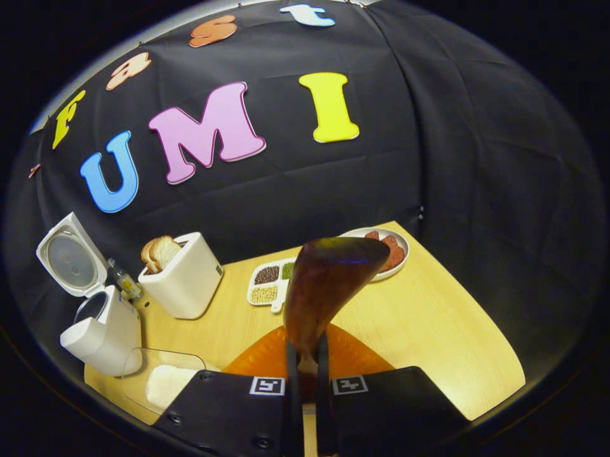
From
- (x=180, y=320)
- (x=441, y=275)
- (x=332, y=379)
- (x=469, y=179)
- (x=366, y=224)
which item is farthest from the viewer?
(x=366, y=224)

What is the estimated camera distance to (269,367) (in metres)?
0.078

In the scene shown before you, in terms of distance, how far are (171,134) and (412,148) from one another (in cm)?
87.8

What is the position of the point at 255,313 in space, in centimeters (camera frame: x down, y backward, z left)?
(21.1, -40.2, 10.8)

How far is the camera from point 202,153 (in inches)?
22.01

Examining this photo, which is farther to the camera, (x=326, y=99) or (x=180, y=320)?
(x=326, y=99)

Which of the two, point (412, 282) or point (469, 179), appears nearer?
point (412, 282)

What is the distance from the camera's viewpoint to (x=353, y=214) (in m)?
0.735

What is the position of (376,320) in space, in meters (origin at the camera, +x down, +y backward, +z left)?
(0.183, -0.310, -0.127)

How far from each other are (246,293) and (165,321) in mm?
273

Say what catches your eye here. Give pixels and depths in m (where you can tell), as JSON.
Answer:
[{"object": "cooker", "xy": [104, 334]}, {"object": "plate", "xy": [405, 247], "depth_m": 0.442}]

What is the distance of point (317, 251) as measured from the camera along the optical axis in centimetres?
7.7

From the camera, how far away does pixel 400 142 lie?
636 millimetres

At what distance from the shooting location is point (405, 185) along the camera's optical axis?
0.718 m

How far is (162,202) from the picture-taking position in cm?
59.9

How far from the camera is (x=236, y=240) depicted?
704 millimetres

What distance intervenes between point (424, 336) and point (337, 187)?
1.873ft

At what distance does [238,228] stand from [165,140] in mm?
455
